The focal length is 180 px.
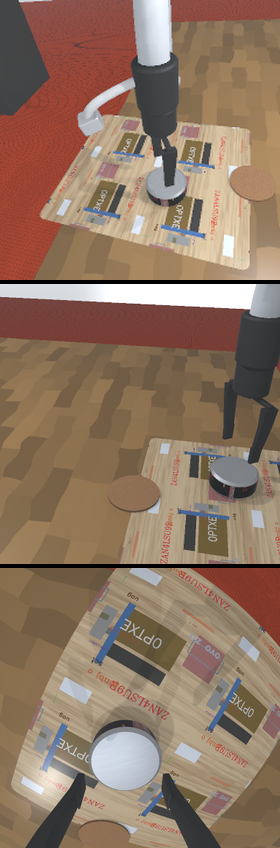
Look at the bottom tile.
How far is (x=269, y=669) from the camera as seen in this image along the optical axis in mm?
230

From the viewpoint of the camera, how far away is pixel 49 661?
0.199 metres

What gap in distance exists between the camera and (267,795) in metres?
0.292

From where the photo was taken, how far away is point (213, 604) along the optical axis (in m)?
0.202

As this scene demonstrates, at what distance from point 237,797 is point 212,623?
0.291 m

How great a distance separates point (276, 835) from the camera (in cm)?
35.5

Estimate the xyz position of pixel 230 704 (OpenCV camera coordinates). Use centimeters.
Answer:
(12.5, -0.5, 23.4)

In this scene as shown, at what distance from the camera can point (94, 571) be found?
179mm

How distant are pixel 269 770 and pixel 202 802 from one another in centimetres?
14.4

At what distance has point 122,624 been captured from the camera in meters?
0.199

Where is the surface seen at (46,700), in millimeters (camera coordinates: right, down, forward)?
(-116, -9, 209)

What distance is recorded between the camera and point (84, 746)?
0.746 ft

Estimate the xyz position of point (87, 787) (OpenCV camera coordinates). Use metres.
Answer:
(-0.075, 0.116, 0.242)

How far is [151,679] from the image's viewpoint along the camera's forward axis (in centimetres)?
21.6

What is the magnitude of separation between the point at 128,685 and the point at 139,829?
0.800 ft
